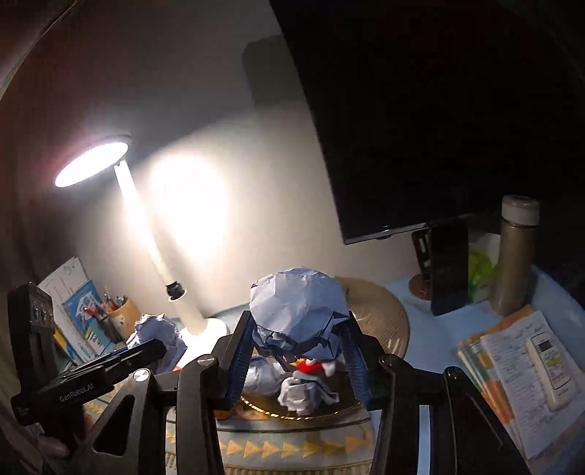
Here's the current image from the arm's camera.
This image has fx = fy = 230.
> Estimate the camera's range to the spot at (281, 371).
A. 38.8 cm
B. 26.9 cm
B
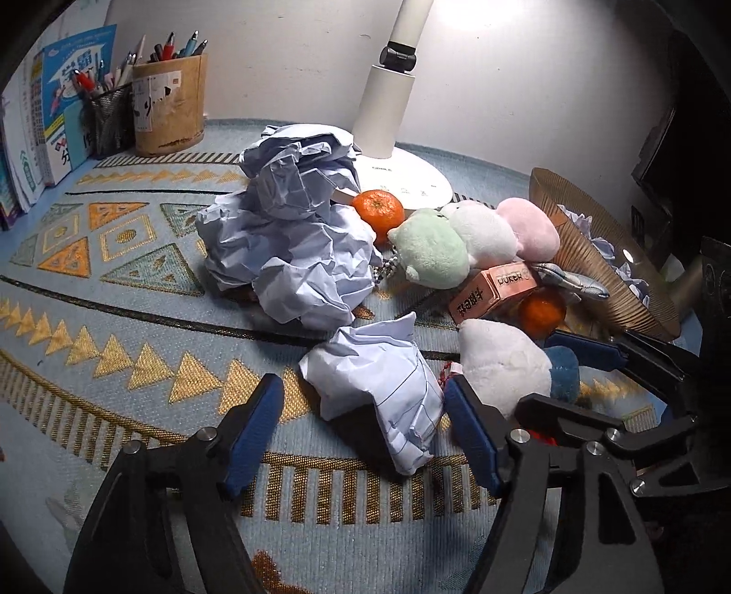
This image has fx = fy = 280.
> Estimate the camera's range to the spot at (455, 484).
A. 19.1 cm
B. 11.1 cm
B
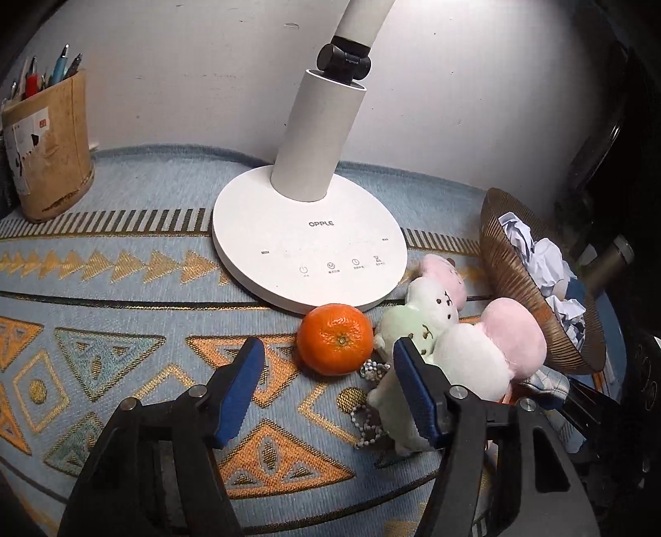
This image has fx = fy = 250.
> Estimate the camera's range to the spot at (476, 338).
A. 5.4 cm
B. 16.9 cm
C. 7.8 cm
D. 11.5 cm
D
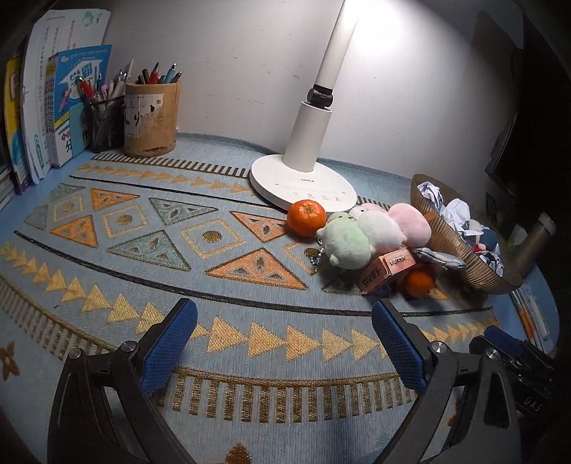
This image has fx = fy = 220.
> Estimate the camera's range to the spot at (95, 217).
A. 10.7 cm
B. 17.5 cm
B
